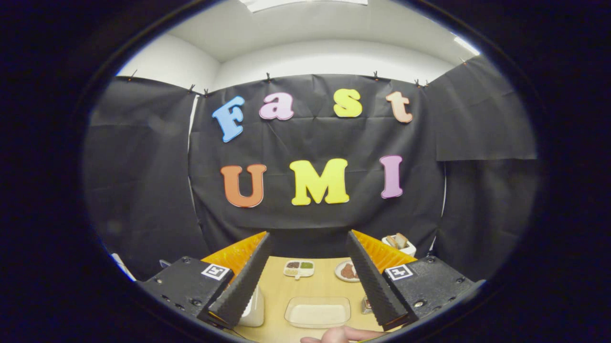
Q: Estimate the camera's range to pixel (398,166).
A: 89.6 centimeters
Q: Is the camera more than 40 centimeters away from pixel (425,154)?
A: yep
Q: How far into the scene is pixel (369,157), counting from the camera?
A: 92.9 centimeters
